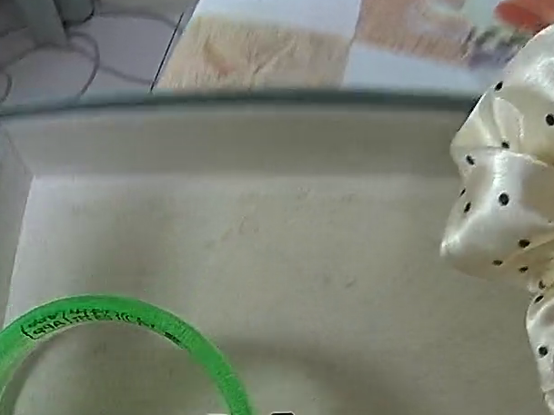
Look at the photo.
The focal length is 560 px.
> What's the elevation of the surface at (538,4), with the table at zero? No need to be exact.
0 millimeters
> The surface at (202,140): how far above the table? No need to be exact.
18 millimeters
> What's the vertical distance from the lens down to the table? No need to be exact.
157 millimeters
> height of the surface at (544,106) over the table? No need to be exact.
67 millimeters
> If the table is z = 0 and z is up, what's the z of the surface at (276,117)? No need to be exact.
25 millimeters
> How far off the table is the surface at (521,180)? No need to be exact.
59 millimeters
